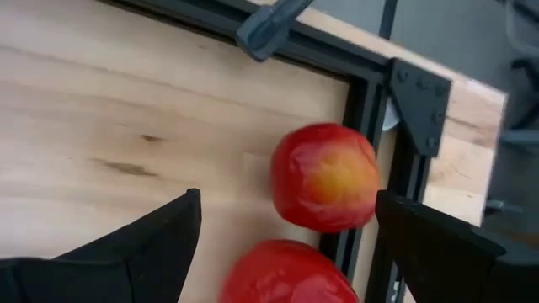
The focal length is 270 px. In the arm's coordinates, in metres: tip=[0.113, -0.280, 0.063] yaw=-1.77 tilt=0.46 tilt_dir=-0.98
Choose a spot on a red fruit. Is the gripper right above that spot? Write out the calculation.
Red fruit: pixel (324, 168)
Spot straight below the gripper: (248, 177)
Error right in the picture ~ 0.027 m
Error up in the picture ~ 0.009 m
Picture right, in the arm's axes = (cos(yaw), sin(yaw)) = (cos(-1.77), sin(-1.77)) = (-0.198, -0.980)
Picture up, in the arm's axes = (-sin(yaw), cos(yaw)) = (0.980, -0.198)
Move = error right * picture right + error up * picture up = 0.027 * (-0.198, -0.980) + 0.009 * (0.980, -0.198) = (0.003, -0.028) m
Target = tip + move = (0.113, -0.280) + (0.003, -0.028) = (0.116, -0.308) m
Length of the move = sqrt(0.003**2 + (-0.028)**2) = 0.028 m
Lined up (within 0.02 m)? 0.028 >= 0.02, so no
